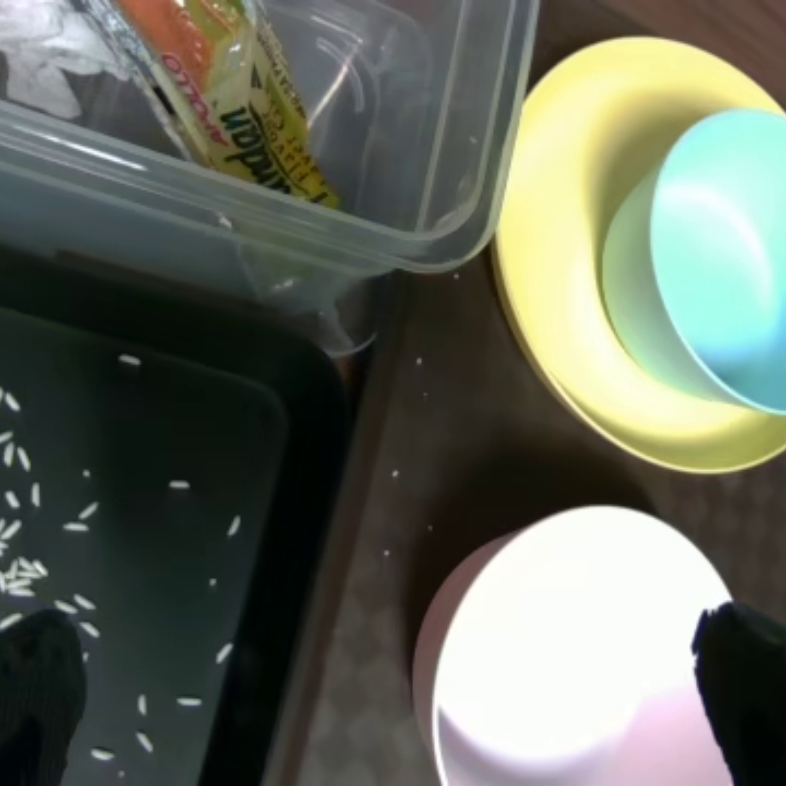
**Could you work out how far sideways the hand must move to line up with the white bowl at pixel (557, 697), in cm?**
Right 6.5 cm.

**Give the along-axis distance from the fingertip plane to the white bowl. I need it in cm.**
11.7 cm.

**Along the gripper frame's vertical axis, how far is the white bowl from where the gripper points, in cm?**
Down 14.5 cm.

